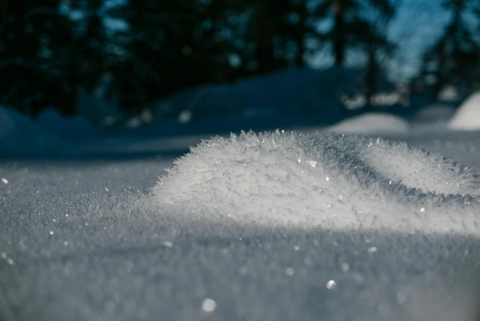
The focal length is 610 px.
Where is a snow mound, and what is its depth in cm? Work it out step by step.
Location: (371, 124)
Endpoints: (328, 128), (406, 123)
Size in pixels = √((406 − 328)² + (128 − 123)²) = 78 px
Physical size ≈ 48.0 cm
Distance from the camera = focal length × physical size / size in pixels = 610 × 48.0 / 78 = 375.4 cm
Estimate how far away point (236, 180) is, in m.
2.254
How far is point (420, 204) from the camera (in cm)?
220.9
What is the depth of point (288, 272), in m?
2.104
